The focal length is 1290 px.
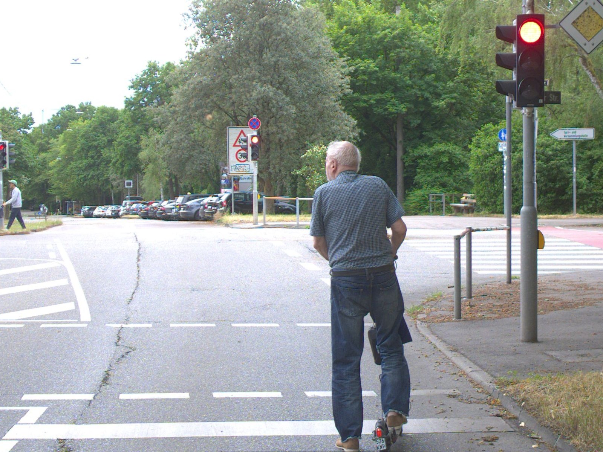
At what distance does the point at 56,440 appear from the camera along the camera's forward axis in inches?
314

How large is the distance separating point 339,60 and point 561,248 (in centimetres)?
2829

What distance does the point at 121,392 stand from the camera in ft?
32.4

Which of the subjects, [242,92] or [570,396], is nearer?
[570,396]

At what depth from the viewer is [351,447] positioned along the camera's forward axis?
754 cm

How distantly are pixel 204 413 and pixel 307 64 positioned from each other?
43.4 meters

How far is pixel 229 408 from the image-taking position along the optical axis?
9.21 metres

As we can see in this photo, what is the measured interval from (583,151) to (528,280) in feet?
79.2

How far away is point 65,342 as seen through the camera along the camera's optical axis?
511 inches

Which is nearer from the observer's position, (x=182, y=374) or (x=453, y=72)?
(x=182, y=374)

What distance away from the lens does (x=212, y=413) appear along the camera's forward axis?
29.5 feet

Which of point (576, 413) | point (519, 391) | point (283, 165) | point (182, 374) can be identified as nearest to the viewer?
point (576, 413)

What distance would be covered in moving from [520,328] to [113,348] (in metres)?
4.46

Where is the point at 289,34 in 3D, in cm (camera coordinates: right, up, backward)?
(-48, 762, -5166)

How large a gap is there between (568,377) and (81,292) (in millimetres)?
9588

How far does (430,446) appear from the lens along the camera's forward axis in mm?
7836

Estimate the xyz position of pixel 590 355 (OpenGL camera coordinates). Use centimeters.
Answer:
(255, -114, -1136)

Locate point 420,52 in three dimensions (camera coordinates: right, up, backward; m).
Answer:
(5.58, 8.10, -60.73)

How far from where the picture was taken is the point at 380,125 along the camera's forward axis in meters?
63.7

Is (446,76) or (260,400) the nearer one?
(260,400)

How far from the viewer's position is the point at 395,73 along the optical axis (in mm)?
60500

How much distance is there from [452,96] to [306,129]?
8555mm

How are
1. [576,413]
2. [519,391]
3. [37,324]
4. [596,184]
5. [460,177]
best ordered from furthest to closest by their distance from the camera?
[460,177] → [596,184] → [37,324] → [519,391] → [576,413]
